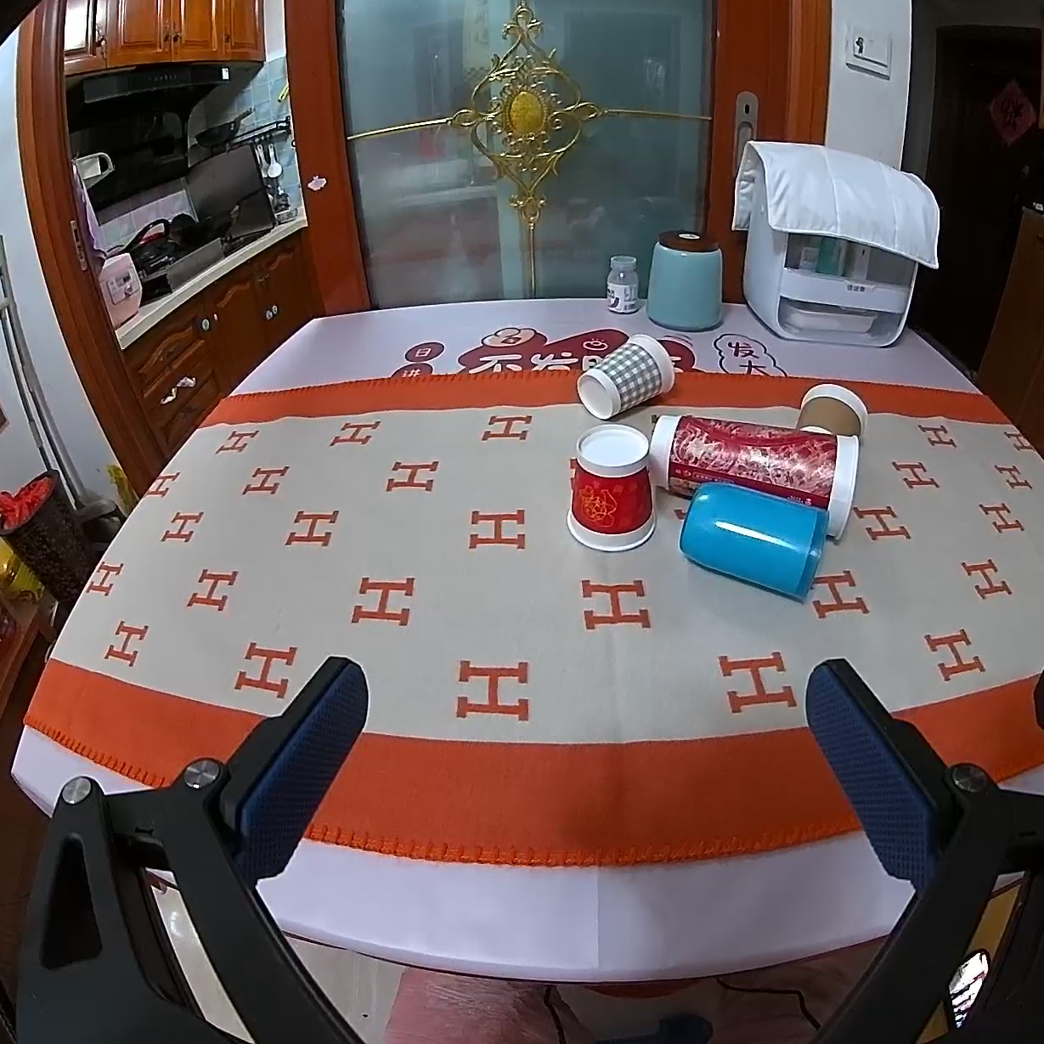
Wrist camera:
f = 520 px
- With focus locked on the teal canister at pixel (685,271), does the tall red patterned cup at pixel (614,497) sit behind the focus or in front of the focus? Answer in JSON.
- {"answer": "in front of the focus"}
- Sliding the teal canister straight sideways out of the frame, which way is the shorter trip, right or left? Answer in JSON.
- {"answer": "right"}
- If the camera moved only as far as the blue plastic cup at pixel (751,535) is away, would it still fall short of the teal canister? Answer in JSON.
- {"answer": "yes"}
